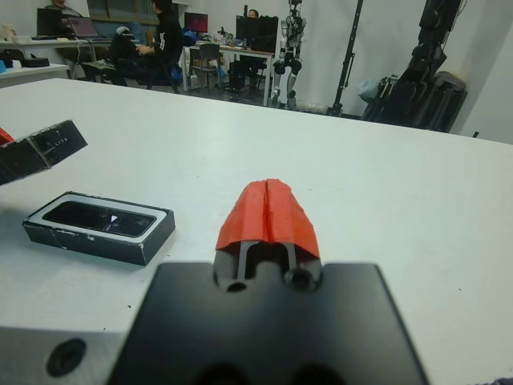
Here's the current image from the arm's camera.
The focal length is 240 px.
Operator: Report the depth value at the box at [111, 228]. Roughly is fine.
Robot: Estimated at 19 cm.
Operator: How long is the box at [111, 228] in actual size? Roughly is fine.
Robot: Maybe 11 cm.
